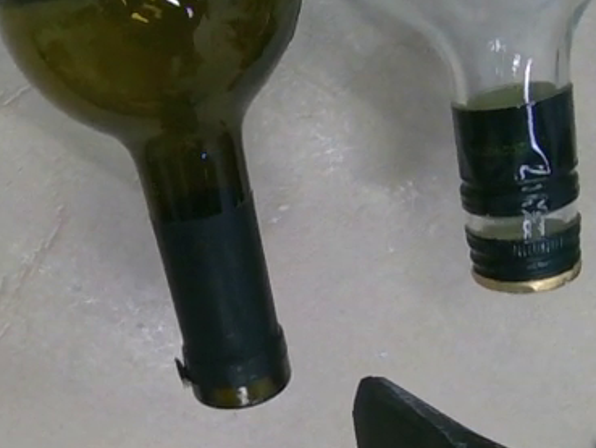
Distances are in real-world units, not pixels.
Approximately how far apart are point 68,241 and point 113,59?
0.341 ft

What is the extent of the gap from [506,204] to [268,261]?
0.09m

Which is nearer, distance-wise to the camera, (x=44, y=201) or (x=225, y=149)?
(x=225, y=149)

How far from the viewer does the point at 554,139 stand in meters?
0.18

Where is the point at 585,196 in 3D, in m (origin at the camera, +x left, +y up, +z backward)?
(-0.103, 0.009, -0.273)

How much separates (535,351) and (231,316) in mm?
158

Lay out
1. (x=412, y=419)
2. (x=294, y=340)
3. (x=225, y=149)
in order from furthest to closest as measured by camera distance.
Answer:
(x=294, y=340)
(x=225, y=149)
(x=412, y=419)

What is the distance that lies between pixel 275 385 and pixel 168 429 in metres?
0.10

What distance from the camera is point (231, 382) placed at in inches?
7.43

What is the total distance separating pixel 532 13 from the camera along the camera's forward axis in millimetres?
174

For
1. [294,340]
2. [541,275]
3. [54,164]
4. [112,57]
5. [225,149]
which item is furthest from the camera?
[294,340]

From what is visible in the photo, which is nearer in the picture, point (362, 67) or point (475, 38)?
point (475, 38)

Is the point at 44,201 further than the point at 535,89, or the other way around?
the point at 44,201

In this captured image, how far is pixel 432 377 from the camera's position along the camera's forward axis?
287 millimetres

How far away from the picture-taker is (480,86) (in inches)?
7.27

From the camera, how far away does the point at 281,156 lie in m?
0.24

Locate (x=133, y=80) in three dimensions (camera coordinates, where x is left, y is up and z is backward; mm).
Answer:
(37, 32, -154)

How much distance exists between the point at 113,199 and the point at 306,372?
10.2 centimetres

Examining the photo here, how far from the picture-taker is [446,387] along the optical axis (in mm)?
290

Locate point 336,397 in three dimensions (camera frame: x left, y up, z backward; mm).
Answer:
(-15, -69, -280)

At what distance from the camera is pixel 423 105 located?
0.25 m

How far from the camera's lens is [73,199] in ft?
0.76

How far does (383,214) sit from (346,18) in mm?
69
